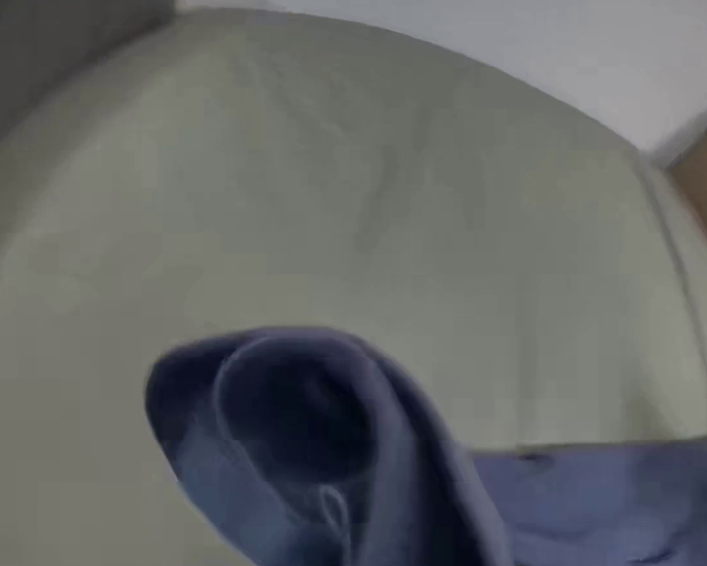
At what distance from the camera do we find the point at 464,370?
0.26 meters

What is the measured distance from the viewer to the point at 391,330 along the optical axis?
0.26 meters

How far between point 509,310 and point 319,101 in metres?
0.36

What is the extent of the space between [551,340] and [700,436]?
25.0 cm

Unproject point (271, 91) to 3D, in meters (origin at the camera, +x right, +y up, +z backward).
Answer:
(-0.118, 0.258, -0.458)

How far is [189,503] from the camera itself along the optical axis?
164mm

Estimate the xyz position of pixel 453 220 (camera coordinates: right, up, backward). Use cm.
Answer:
(9.8, 6.5, -36.0)

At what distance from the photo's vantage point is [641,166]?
76.8cm

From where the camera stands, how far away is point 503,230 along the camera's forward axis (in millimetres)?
372

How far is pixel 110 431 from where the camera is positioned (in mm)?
177

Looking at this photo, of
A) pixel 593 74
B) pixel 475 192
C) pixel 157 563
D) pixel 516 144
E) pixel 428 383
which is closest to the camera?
pixel 157 563

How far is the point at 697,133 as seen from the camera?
0.76 metres

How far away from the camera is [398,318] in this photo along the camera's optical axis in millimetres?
270

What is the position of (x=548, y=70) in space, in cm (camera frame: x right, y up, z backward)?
(45.7, 58.0, -77.9)

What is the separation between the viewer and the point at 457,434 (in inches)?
8.75

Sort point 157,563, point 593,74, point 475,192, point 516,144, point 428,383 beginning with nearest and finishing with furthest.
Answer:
point 157,563
point 428,383
point 475,192
point 516,144
point 593,74

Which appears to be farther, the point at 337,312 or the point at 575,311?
the point at 575,311

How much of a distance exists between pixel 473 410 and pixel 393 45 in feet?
2.59

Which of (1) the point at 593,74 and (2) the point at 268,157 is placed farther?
(1) the point at 593,74

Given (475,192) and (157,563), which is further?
(475,192)

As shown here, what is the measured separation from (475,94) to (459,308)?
53.3cm

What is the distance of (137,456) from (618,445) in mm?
358

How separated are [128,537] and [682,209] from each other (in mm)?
1194
